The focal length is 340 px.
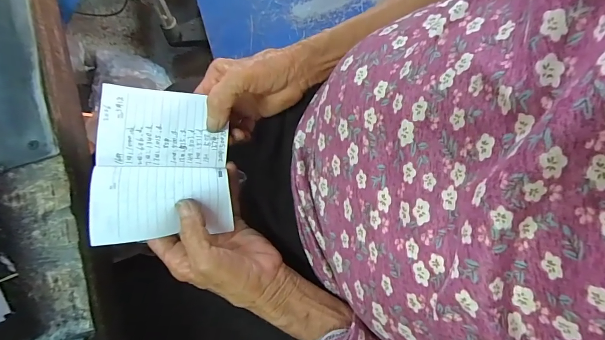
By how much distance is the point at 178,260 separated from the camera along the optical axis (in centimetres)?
27.0

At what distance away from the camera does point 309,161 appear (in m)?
0.286

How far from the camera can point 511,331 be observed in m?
0.167

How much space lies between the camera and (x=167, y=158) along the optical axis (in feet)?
0.963

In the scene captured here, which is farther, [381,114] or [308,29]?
[308,29]

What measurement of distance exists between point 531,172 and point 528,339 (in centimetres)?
9.1

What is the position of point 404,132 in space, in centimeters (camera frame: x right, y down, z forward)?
(6.2, -2.3, 20.7)

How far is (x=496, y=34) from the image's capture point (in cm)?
18.8

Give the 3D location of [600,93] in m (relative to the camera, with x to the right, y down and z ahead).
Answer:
(0.104, -0.027, 0.119)

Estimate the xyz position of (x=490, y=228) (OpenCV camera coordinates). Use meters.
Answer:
(0.083, 0.026, 0.151)

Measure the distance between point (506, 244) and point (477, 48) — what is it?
10.8cm

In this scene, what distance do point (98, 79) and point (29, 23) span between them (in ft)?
2.650

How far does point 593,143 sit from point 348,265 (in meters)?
0.161

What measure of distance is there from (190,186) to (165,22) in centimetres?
84.2

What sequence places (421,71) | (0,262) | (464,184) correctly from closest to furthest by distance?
(464,184) < (421,71) < (0,262)

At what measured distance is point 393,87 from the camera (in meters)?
0.221

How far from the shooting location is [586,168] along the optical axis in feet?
0.437

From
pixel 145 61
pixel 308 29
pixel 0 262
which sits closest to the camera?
pixel 0 262

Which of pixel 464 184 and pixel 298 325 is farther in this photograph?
pixel 298 325

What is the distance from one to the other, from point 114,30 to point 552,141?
4.246 feet

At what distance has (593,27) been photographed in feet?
0.445

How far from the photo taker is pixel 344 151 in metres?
0.246

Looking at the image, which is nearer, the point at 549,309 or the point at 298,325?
the point at 549,309
